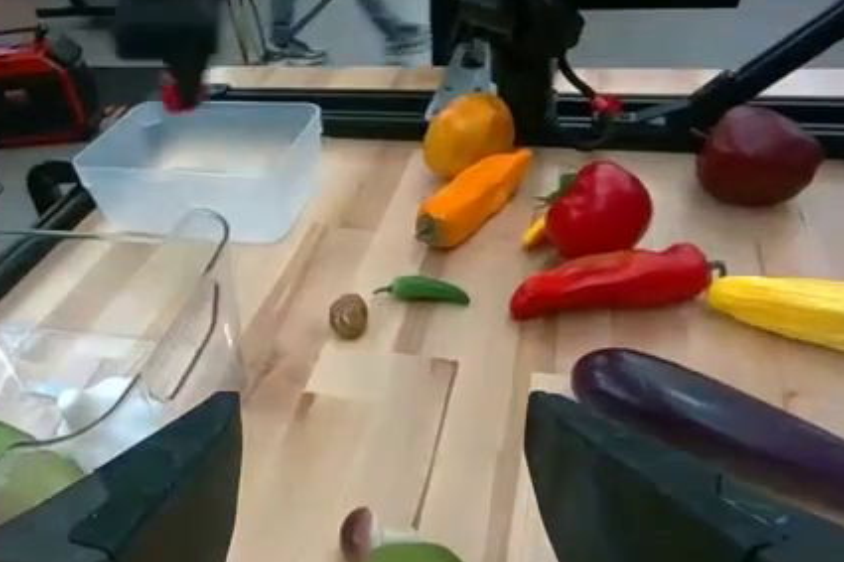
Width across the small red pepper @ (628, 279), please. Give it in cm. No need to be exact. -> ~3 centimeters
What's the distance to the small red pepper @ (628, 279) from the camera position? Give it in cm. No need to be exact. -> ~39 centimeters
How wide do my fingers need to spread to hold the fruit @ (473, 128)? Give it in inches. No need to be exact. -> ~2 inches
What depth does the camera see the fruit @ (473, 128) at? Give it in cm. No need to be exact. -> ~52 centimeters
